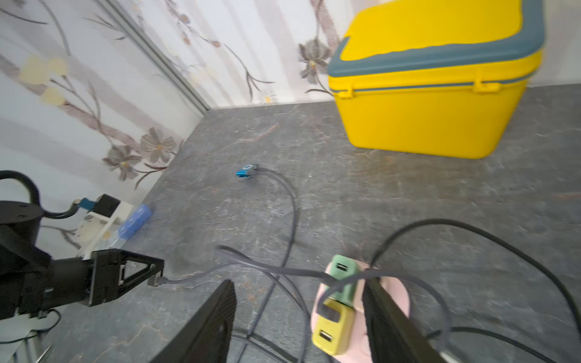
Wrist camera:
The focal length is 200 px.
| the pink power strip separation from fingertips | 18.7 centimeters |
| the blue plug @ x=249, y=170 horizontal side vs hand | left |
| the blue plug @ x=249, y=170 offset from fingertips along pointing direction | 36.0 centimeters |
